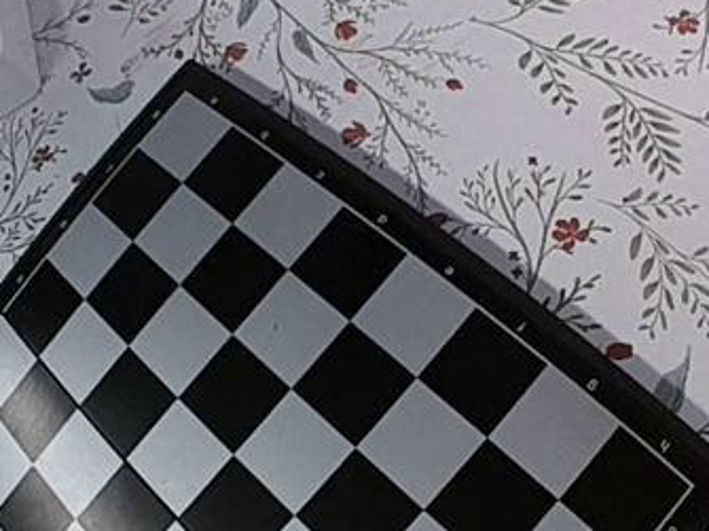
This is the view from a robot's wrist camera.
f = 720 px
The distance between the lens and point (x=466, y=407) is 0.235 meters.
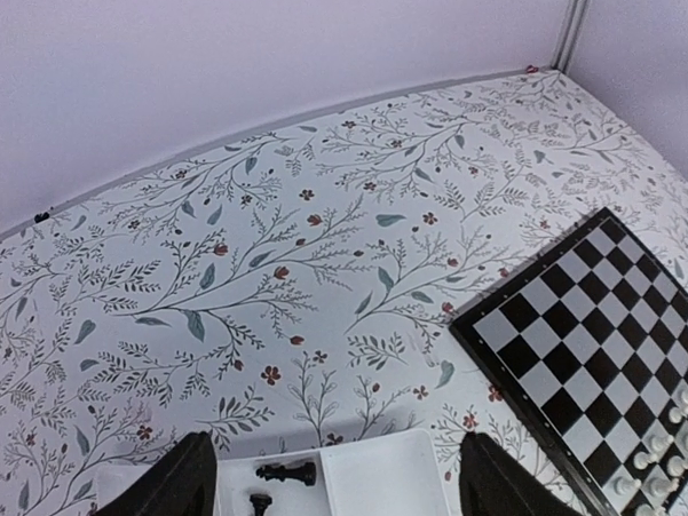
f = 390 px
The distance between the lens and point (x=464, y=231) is 0.413 meters.
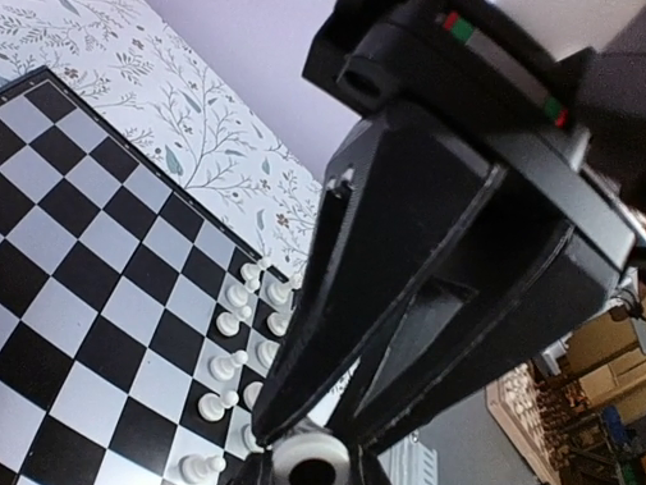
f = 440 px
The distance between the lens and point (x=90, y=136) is 0.263 meters.
